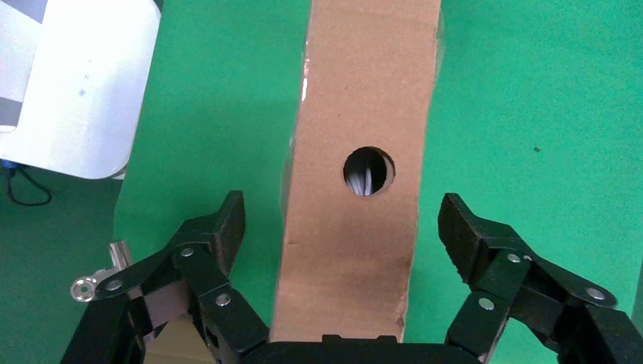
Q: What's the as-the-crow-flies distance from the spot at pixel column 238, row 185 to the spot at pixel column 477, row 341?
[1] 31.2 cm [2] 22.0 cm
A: [1] 31.2 cm
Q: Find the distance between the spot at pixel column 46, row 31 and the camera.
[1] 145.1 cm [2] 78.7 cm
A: [2] 78.7 cm
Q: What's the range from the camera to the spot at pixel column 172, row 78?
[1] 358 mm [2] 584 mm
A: [1] 358 mm
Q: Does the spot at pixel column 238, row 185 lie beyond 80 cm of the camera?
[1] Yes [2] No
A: [2] No
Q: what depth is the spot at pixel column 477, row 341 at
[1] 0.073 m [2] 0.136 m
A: [1] 0.073 m
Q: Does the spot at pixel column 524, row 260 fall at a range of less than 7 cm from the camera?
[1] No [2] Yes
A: [1] No
